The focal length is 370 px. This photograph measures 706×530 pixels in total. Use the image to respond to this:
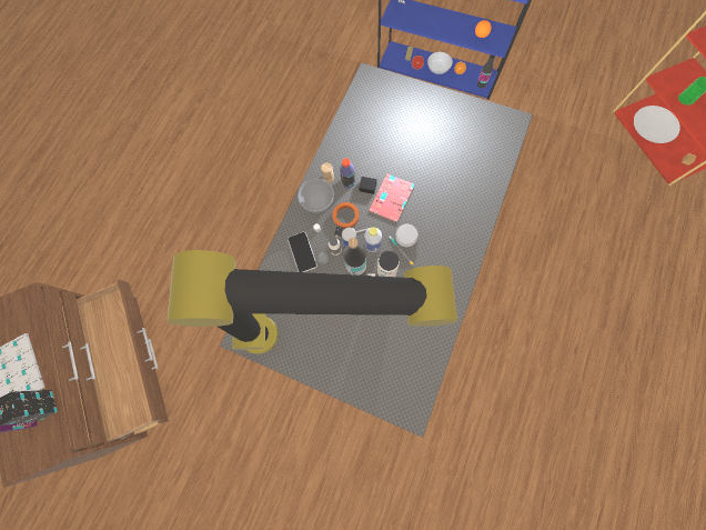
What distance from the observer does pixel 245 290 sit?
0.64 m

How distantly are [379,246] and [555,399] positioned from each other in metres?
1.25

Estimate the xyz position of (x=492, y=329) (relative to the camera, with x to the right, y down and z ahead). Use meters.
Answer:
(0.731, 0.338, 1.949)

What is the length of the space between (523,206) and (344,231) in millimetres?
1307

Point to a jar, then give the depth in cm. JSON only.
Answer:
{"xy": [387, 265], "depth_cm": 128.0}

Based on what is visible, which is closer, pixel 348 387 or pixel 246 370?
pixel 348 387

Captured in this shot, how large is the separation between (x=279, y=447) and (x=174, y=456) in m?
0.52

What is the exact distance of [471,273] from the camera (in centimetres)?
140.1

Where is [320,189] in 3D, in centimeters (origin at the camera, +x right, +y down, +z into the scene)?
(-13.3, -30.7, 151.3)

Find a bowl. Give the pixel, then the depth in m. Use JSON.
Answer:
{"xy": [315, 195], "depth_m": 1.518}

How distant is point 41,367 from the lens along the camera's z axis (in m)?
1.49

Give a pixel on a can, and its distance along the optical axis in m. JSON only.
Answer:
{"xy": [406, 235], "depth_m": 1.419}

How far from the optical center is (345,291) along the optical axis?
0.70m

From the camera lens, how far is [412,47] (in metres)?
2.44

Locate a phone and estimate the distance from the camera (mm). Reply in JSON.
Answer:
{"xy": [302, 252], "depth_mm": 1447}

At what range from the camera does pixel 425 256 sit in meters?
1.43

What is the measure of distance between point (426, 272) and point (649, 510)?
1867mm

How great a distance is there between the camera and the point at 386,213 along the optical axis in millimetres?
1474

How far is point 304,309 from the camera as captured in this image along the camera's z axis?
687mm

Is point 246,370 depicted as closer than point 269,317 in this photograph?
No
